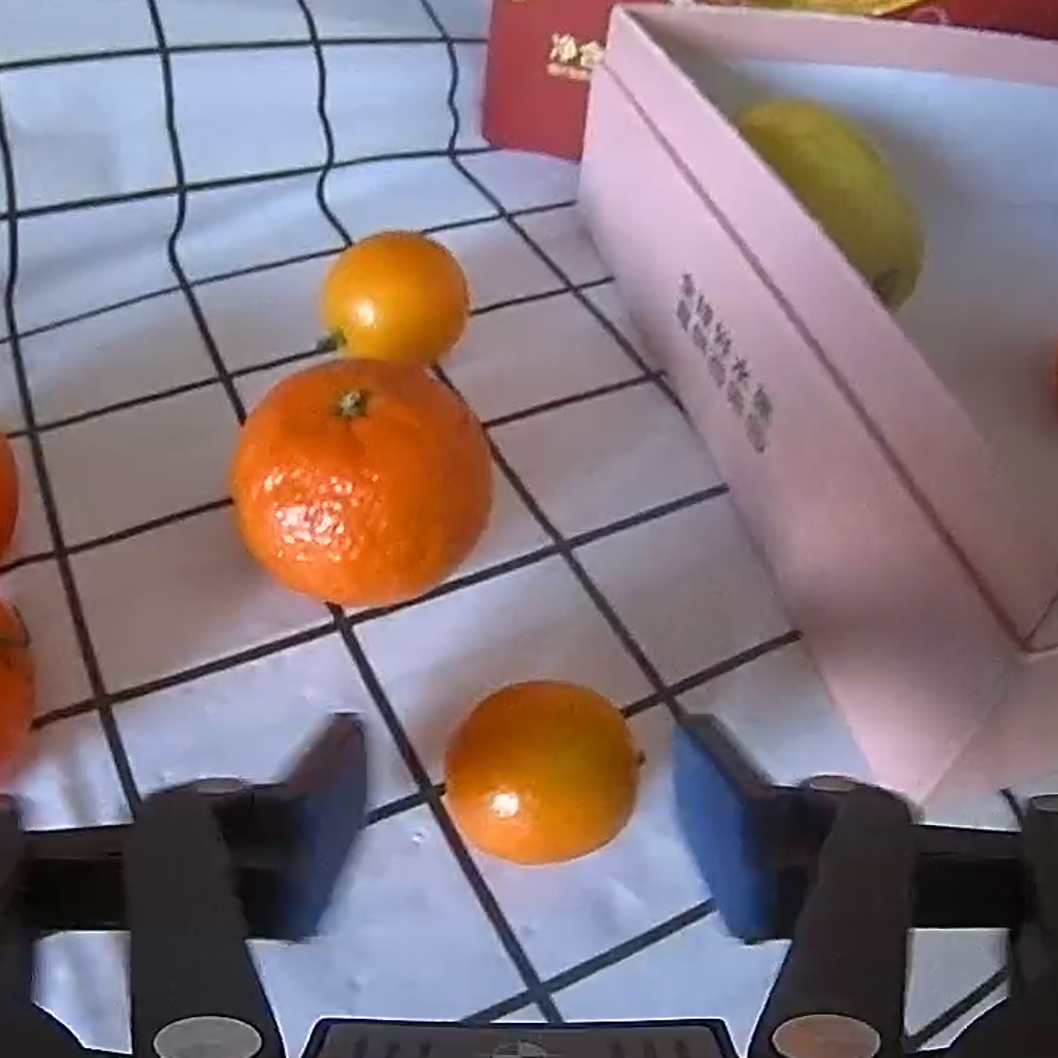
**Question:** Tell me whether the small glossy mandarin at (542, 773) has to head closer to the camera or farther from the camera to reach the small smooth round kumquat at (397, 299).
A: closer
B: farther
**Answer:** B: farther

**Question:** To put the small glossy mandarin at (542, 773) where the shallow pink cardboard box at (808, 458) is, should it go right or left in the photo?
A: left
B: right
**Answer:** B: right

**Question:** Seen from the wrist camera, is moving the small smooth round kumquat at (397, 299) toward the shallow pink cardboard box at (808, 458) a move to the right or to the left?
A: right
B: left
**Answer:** A: right

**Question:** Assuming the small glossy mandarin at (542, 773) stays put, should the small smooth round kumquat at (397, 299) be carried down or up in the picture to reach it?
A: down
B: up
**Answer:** A: down

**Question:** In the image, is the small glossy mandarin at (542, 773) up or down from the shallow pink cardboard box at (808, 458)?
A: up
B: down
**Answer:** B: down

